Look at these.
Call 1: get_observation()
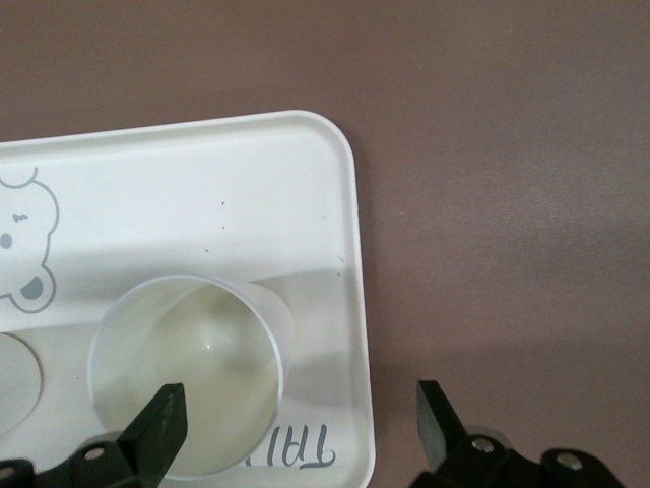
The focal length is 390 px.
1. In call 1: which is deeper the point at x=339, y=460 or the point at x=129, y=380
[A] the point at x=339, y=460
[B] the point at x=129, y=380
[A]
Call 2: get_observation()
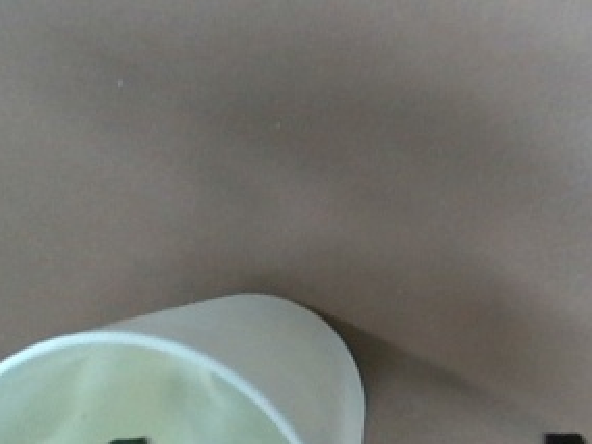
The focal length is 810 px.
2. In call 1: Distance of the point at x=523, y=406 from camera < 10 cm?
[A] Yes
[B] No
[B]
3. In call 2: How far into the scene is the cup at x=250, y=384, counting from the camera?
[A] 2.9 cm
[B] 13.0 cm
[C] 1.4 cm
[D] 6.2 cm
[B]
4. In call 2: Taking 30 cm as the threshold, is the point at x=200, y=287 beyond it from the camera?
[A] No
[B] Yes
[A]
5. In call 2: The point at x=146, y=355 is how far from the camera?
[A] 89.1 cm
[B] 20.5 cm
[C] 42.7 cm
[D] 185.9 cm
[B]
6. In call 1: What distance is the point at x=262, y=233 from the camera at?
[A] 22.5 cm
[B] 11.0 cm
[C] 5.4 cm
[A]
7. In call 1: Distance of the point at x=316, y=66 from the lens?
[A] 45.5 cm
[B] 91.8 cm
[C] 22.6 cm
[C]
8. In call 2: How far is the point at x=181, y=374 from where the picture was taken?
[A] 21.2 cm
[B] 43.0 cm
[A]
